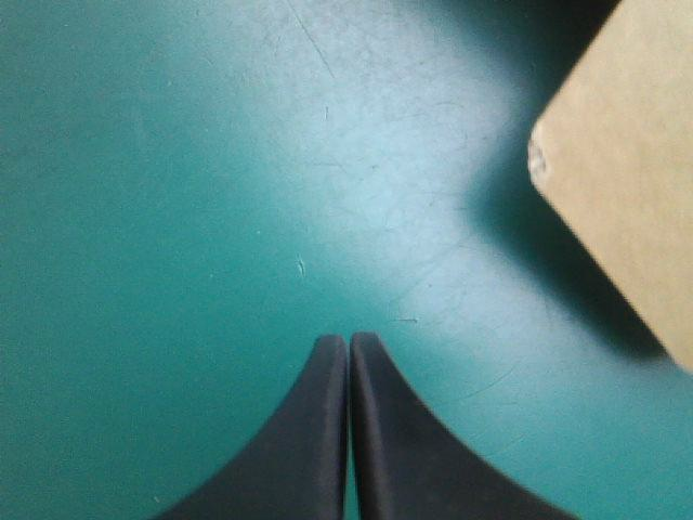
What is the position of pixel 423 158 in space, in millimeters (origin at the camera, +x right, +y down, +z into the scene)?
(35, -33, 233)

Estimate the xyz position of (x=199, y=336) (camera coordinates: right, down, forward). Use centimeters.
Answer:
(-6.2, 4.4, 23.2)

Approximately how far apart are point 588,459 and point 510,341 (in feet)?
0.18

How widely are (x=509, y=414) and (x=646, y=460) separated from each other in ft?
0.18

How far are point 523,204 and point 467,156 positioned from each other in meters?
0.03

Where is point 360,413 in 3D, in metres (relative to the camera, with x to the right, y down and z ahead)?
(0.003, 0.030, 0.090)

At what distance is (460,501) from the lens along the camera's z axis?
2.38 inches

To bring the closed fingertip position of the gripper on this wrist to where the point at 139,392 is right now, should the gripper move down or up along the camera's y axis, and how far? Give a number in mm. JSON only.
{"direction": "down", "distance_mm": 37}

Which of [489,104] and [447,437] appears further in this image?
[489,104]

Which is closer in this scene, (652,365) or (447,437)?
(447,437)

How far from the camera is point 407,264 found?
0.23 m

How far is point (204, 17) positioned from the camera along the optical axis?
247 mm

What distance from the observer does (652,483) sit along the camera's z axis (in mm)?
213

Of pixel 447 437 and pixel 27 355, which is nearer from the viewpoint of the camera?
pixel 447 437

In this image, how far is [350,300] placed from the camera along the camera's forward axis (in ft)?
0.75

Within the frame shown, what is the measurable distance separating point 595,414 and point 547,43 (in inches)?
6.15

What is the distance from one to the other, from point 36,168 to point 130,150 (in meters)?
0.04

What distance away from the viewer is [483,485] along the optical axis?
6.4 centimetres

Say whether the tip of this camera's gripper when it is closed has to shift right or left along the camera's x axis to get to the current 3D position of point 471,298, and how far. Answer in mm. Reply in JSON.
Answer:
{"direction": "right", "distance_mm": 53}

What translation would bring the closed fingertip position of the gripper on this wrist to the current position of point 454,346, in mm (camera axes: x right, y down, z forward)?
(45, 16, 104)

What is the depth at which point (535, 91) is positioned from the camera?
23.2cm

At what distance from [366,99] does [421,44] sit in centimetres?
3.4

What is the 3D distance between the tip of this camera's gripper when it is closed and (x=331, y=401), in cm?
3.3

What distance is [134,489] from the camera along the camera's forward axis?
0.745 ft

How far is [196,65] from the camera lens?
0.24 metres
